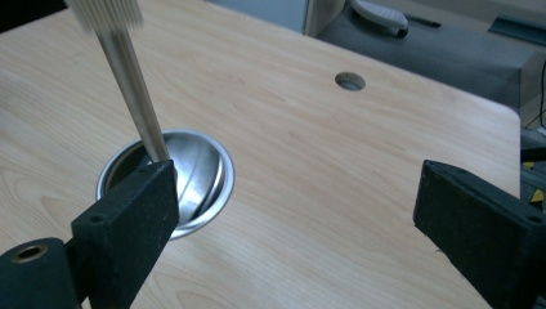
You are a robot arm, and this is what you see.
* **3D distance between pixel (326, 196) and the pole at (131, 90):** 0.215 m
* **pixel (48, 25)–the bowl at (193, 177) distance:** 0.451 m
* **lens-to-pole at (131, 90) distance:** 0.212 m
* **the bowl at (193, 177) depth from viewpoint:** 0.313 m
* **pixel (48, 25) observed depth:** 0.503 m
